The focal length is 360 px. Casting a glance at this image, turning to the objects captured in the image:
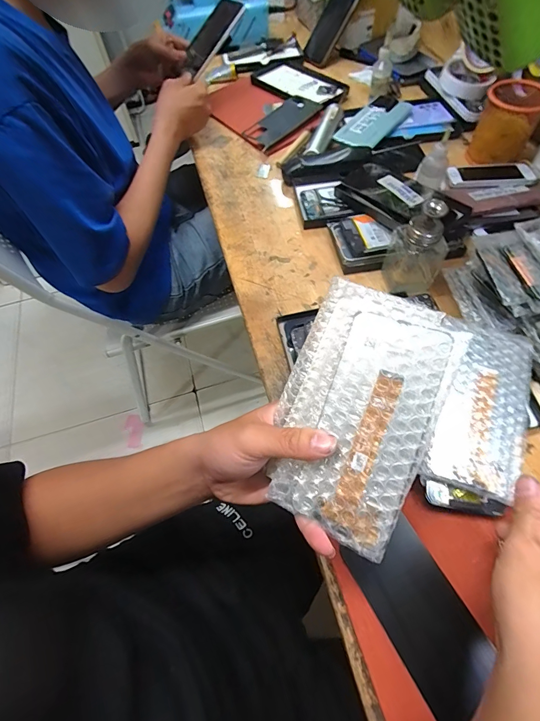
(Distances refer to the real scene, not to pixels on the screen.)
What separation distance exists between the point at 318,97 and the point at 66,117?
18.85 inches

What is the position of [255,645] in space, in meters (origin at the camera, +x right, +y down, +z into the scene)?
(-0.016, 0.316, 0.418)

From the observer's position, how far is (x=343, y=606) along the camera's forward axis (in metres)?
0.325

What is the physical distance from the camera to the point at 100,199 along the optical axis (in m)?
0.503

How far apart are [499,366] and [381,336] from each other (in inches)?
7.36

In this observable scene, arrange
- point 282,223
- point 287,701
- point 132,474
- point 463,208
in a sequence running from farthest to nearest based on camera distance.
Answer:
point 282,223, point 463,208, point 287,701, point 132,474

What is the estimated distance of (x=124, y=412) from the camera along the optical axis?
1.167 meters

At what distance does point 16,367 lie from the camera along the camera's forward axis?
1.188m

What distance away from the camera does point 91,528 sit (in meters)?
0.341

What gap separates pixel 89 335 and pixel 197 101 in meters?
0.891

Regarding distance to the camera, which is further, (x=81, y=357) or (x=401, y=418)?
(x=81, y=357)

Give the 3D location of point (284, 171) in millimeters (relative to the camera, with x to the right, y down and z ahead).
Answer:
(23, -305, 573)

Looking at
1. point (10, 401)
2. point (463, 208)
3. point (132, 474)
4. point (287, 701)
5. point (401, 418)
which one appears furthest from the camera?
point (10, 401)

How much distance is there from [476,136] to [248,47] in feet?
1.806

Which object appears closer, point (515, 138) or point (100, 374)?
point (515, 138)

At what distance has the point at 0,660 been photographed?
217 mm

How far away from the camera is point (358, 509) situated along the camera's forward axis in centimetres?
25.9

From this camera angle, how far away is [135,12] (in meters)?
0.637

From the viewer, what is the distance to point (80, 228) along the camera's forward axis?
49.6 cm

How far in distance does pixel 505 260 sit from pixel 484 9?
0.216 m

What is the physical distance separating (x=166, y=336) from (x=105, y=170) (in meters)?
0.358

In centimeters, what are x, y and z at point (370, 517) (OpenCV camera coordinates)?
(6.9, 10.8, 25.6)

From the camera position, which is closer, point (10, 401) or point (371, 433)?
point (371, 433)
